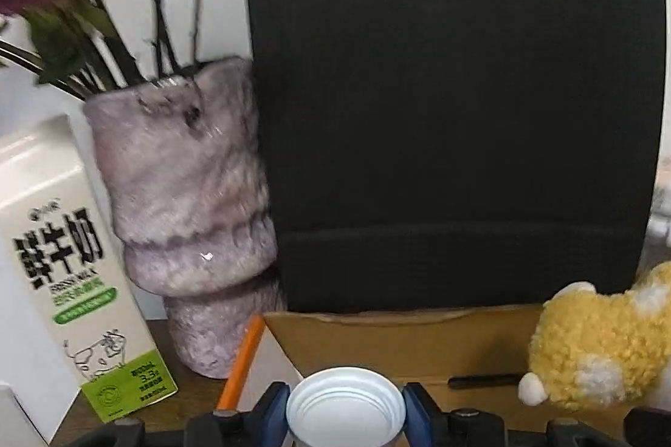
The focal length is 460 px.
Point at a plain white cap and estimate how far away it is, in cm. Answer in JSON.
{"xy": [344, 415], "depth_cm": 13.3}
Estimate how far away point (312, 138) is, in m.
0.262
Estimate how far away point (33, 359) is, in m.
0.547
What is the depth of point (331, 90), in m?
0.246
